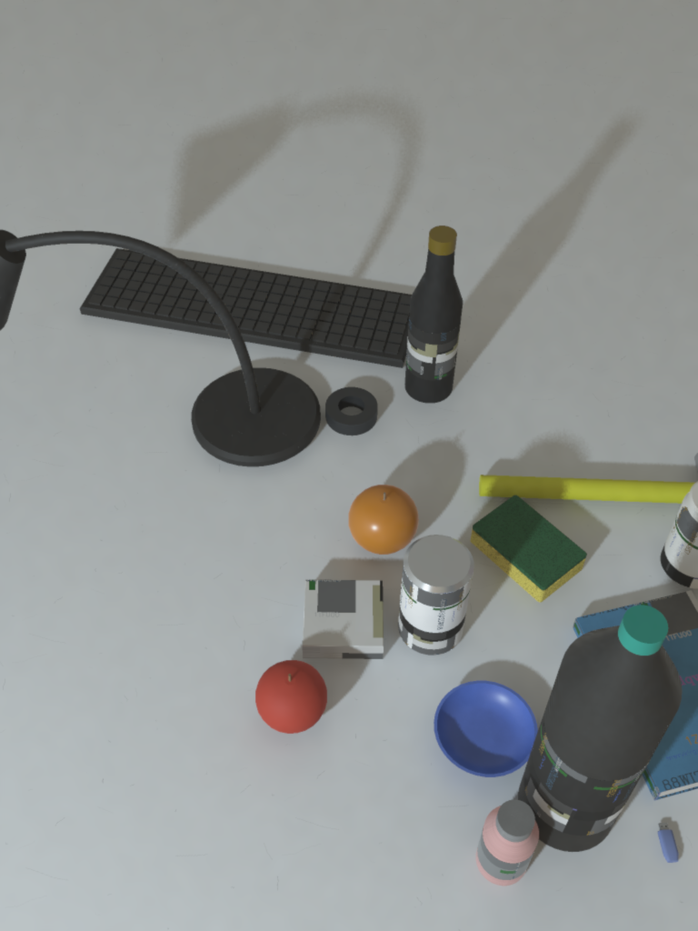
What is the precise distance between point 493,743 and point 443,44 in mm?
1331

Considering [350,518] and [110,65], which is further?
[110,65]

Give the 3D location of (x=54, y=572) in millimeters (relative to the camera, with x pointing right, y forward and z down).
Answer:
(-314, 1074, 114)

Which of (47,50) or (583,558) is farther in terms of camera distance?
(47,50)

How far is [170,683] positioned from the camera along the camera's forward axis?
0.991 m

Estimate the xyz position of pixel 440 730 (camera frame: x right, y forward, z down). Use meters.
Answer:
(0.086, 0.945, 0.248)

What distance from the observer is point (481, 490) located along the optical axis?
1126 millimetres

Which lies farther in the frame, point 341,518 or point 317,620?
point 341,518

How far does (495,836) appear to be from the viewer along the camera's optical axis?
81.9 cm

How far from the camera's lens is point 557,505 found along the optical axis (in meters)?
1.136

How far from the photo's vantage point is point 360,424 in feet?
3.900

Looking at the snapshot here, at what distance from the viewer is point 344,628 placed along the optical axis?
1003 millimetres

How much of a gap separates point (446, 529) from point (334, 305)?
14.73 inches

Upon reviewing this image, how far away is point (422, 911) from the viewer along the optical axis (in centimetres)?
85.5

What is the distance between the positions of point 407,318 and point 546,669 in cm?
51.5

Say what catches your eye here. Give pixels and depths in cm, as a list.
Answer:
- box (343, 619): 100.9 cm
- keyboard (256, 307): 132.3 cm

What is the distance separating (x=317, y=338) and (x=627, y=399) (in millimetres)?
394

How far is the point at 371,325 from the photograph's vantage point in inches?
51.24
